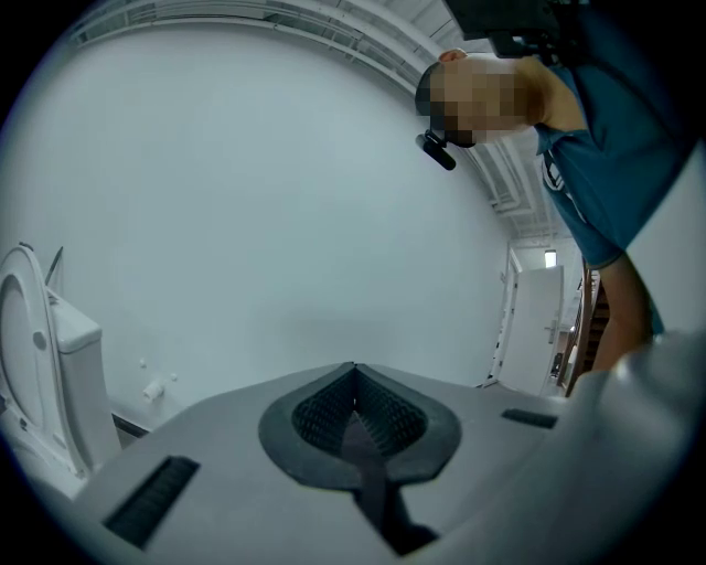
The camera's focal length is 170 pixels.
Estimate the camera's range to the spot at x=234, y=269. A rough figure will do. 53 cm
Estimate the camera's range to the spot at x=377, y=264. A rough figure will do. 81 cm
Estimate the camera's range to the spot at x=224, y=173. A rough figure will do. 49 cm
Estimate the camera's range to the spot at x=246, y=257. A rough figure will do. 55 cm
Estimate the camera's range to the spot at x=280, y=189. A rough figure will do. 59 cm
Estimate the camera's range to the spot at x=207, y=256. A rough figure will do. 49 cm
